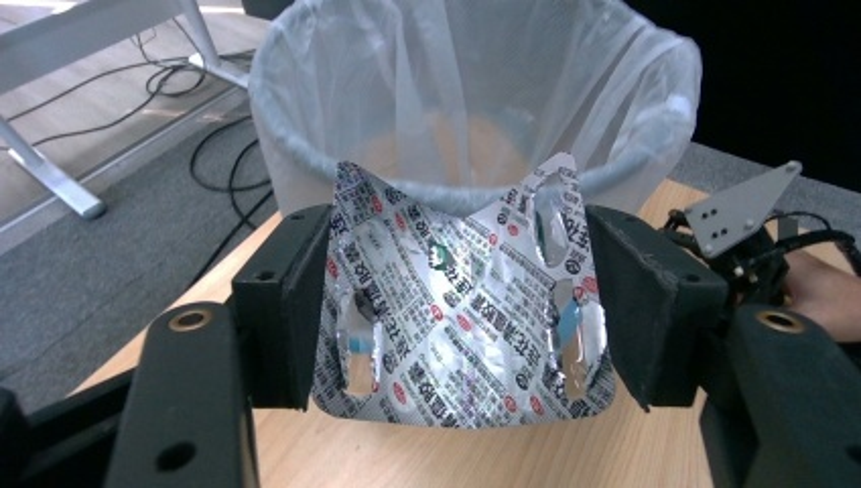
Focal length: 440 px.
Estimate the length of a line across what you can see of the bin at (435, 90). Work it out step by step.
Actual size ~ 21.2 cm
Edge pixels: (252, 107), (695, 107)
Size in the image = 695 - 252 = 443 px
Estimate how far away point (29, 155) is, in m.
1.448
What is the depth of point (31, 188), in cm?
144.5
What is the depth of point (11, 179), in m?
1.467
